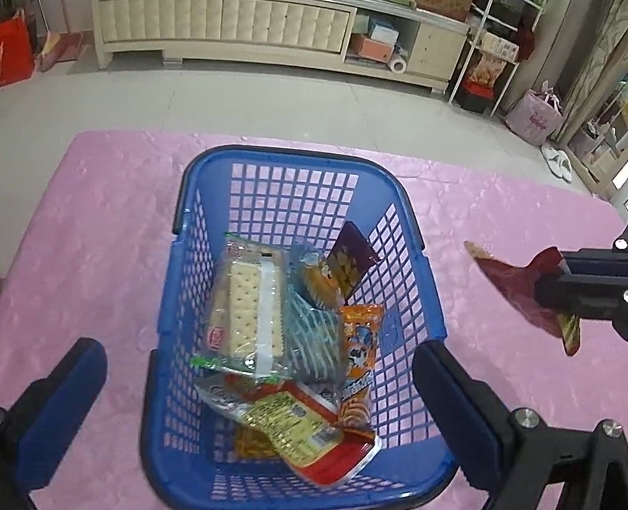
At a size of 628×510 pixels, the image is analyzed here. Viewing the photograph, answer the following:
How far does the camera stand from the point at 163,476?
5.52 inches

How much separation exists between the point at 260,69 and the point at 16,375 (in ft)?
5.056

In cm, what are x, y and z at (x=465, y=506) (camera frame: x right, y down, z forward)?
(16.0, 24.6, 26.9)

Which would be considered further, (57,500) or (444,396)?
(57,500)

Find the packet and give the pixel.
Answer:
(509, 278)

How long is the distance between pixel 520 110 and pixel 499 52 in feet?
1.172

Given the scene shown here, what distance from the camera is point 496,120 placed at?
1730 mm

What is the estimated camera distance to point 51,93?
1119mm

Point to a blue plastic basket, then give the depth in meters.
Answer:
(398, 216), 0.289 meters

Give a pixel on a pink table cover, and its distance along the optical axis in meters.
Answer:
(87, 239), 0.339 meters

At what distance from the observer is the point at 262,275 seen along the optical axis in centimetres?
29.2

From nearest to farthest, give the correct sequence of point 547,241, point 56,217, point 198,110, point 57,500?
1. point 57,500
2. point 56,217
3. point 547,241
4. point 198,110

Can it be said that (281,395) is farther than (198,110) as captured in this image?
No

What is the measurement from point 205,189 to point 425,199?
1.085 feet

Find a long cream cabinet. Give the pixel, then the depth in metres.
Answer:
[252,16], 1.241 metres

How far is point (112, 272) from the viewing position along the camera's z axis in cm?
32.6

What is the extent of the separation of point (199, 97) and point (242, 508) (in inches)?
54.57

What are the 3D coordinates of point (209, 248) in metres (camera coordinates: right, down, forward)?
(-0.096, -0.006, 0.326)

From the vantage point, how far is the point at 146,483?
8.96 inches

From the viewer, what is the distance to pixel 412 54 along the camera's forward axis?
4.866 feet

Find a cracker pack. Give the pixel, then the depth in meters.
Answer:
(248, 310), 0.273 meters

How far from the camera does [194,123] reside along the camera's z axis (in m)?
1.157
